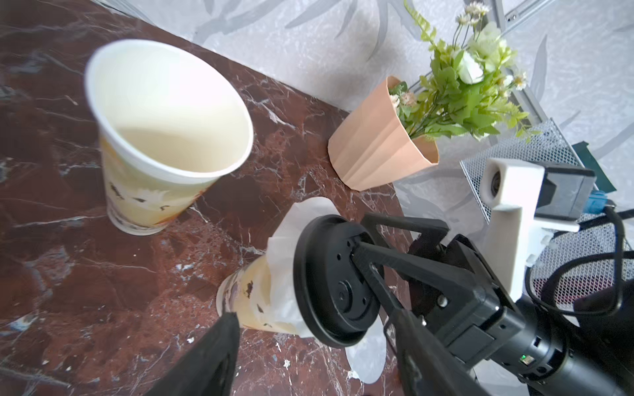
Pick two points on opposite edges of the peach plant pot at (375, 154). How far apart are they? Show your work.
Physical size ≈ 16.4 cm
Edge pixels: (357, 108), (398, 179)
Size in the image = √((398 - 357)² + (179 - 108)²) = 82 px
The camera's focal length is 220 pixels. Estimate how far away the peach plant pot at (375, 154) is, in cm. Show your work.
Distance = focal length × physical size / size in the image = 220 × 16.4 / 82 = 44.0 cm
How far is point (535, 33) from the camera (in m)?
0.55
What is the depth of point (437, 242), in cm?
20.7
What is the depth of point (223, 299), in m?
0.25
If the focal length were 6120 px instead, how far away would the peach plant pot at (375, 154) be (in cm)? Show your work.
Distance = focal length × physical size / size in the image = 6120 × 16.4 / 82 = 1224.0 cm
